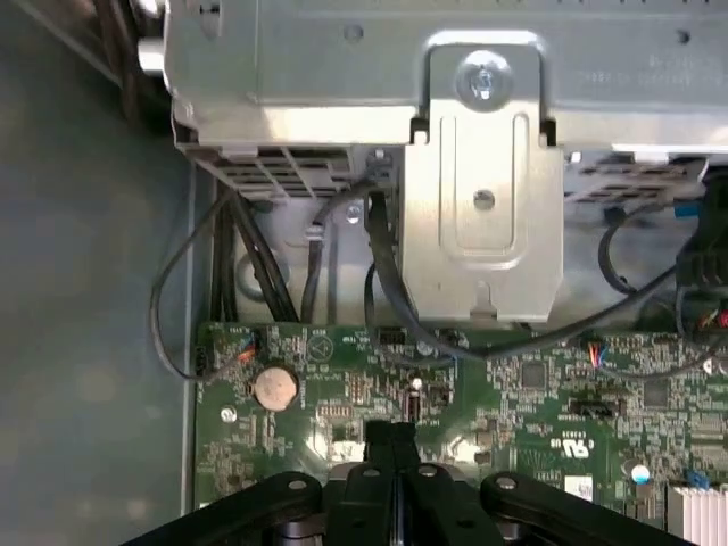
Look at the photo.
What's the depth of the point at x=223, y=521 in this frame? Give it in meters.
It's 0.092 m away.
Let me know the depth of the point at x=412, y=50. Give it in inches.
The depth is 5.4 in.
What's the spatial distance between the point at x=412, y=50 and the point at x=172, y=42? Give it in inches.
I get 2.9 in.
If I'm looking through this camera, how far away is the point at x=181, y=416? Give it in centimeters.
Somewhere near 21.1 cm.
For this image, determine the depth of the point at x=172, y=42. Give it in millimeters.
135 mm, roughly.
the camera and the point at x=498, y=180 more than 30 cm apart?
no
